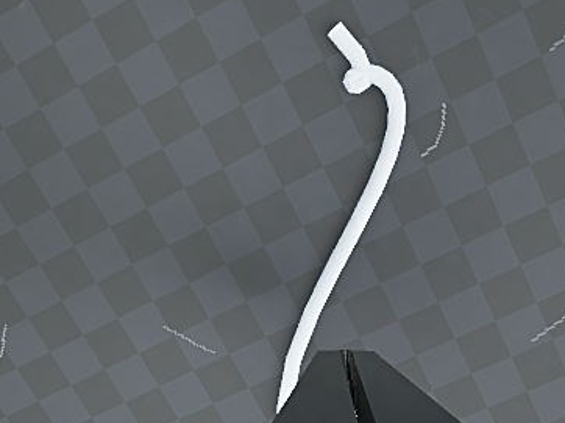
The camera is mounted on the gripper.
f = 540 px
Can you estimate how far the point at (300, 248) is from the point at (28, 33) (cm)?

10.1 centimeters

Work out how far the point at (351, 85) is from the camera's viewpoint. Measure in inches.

6.0 inches

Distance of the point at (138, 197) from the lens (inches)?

6.5 inches

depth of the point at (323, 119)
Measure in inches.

6.3 inches

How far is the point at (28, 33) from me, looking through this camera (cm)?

15.9 centimeters

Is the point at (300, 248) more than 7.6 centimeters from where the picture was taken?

Yes

